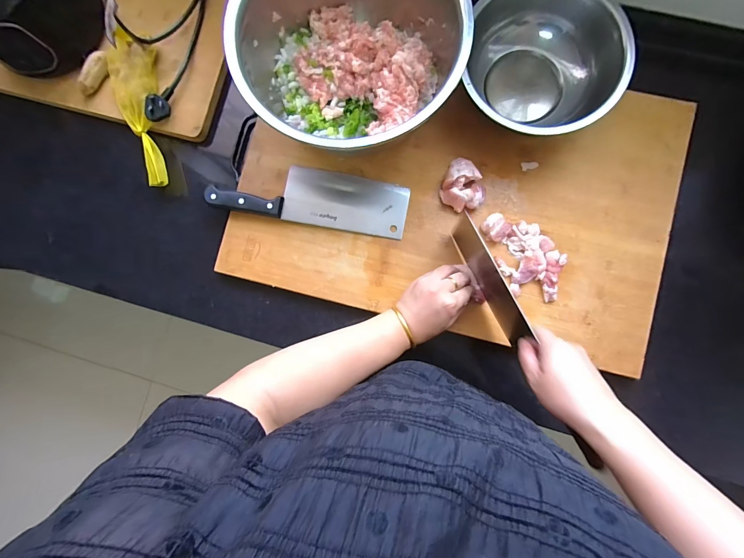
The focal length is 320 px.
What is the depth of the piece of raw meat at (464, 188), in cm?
44.2
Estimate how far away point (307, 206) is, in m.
0.437
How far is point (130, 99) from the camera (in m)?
0.456
